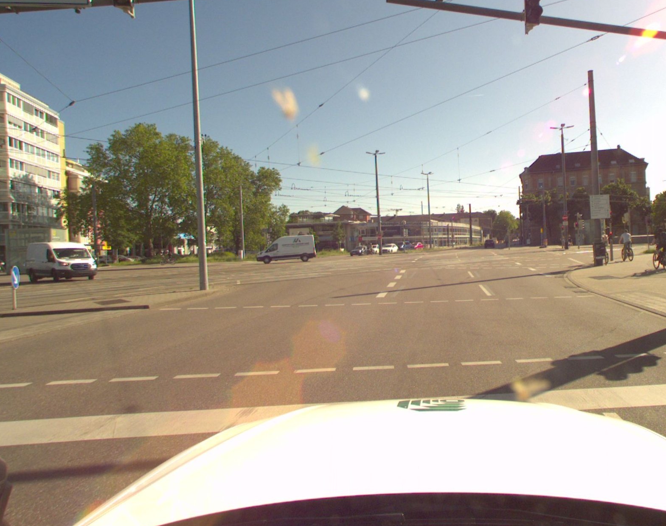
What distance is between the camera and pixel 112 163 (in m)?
67.5

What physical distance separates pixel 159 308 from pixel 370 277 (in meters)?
9.34

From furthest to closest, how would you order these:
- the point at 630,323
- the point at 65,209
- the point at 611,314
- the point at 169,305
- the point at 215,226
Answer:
the point at 215,226, the point at 65,209, the point at 169,305, the point at 611,314, the point at 630,323

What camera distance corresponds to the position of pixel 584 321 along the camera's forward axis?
6.97 metres

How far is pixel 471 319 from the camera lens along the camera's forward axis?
7898 mm

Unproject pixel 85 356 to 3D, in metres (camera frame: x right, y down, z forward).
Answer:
(-3.48, 1.33, 7.09)

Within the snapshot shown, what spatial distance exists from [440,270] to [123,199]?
53.4 meters

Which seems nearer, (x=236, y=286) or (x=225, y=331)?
(x=225, y=331)

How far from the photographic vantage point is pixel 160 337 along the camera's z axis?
26.6 feet

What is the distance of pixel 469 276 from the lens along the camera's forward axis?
1759cm

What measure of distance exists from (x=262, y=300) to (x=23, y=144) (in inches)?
2580

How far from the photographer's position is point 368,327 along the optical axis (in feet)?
25.5

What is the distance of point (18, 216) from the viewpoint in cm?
6266

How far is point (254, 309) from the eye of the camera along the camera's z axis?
1091cm

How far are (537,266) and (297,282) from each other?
42.2ft

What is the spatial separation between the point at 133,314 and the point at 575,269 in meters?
18.2

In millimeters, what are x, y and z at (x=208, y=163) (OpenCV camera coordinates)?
(-18528, -15640, 70224)

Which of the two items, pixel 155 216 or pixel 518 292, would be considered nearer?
pixel 518 292

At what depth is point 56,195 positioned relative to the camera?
202 ft

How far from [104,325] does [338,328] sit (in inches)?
198

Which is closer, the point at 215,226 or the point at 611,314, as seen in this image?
the point at 611,314

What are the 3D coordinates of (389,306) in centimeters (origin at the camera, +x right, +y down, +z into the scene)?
(148, 108, 1033)

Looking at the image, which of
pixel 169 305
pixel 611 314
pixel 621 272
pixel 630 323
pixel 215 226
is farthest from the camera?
pixel 215 226
